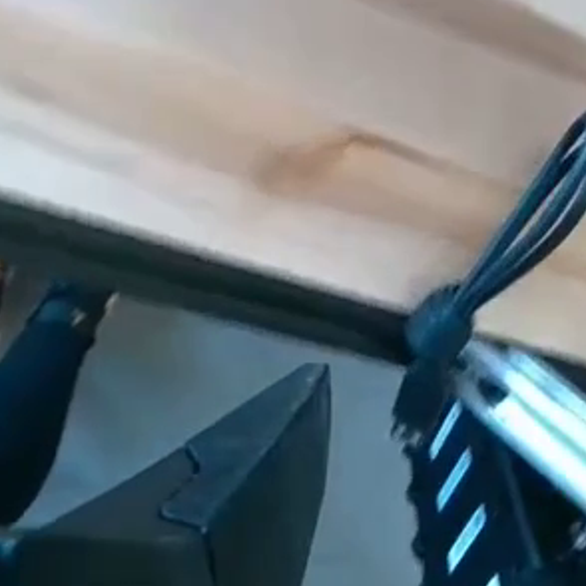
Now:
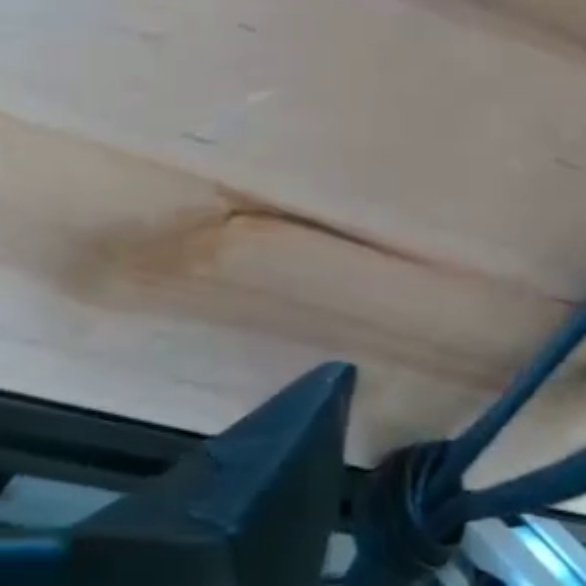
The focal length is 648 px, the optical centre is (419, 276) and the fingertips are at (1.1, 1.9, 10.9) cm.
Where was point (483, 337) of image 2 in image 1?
[479, 213]
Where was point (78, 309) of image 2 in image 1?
[266, 200]
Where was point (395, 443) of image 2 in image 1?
[432, 288]
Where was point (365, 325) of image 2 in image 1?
[418, 208]
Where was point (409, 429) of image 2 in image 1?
[439, 275]
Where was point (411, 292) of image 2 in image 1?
[441, 185]
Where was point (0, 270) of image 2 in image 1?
[226, 177]
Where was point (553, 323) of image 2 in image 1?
[514, 204]
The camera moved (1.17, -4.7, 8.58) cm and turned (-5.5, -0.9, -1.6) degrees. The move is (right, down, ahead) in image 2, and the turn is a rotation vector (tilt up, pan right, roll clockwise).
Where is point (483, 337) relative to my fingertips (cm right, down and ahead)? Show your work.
Match in image 1: (479, 213)
Lens distortion: small
With the camera's turn undone = (479, 213) rotated by (5.5, 0.9, 1.6) degrees = (493, 151)
Parallax in y = 151 - 337 = -186 px
Pixels from centre = 151 - 276 = -125 px
Depth = (focal length × move down - pixels from centre × move ahead) / parallax = (648 × (-4.7) - (-125) × 8.58) / (-186) = (-3045.6 - (-1072.5)) / (-186) = -1973.1 / (-186) = 10.6 cm
Right of the camera = (x - centre x) × depth / focal length = (483 - 419) × 10.6 / 648 = 1.0 cm
Down from the camera = (y - centre y) × depth / focal length = (337 - 276) × 10.6 / 648 = 1.0 cm
From the fingertips = (right, down, depth) - fingertips = (1.0, 1.0, 10.6) - (1.1, 1.9, 10.9) = (-0.1, -0.9, -0.3) cm
Would closing now pinch that exact spot? yes
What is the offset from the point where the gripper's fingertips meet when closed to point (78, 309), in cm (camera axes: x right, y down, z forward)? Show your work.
Match in image 1: (266, 200)
Lens distortion: small
With the camera's turn undone = (266, 200) rotated by (5.5, 0.9, 1.6) degrees = (277, 132)
Parallax in x = 277 - 78 = 199 px
Pixels from centre = 277 - 419 = -142 px
Depth = (focal length × move right - pixels from centre × move ahead) / parallax = (648 × 1.17 - (-142) × 8.58) / 199 = (758.16 - (-1218.36)) / 199 = 1976.52 / 199 = 9.9 cm
Right of the camera = (x - centre x) × depth / focal length = (78 - 419) × 9.9 / 648 = -5.2 cm
Down from the camera = (y - centre y) × depth / focal length = (309 - 276) × 9.9 / 648 = 0.5 cm
From the fingertips = (right, down, depth) - fingertips = (-5.2, 0.5, 9.9) - (1.1, 1.9, 10.9) = (-6.3, -1.4, -1.0) cm
Would closing now pinch that exact spot? no
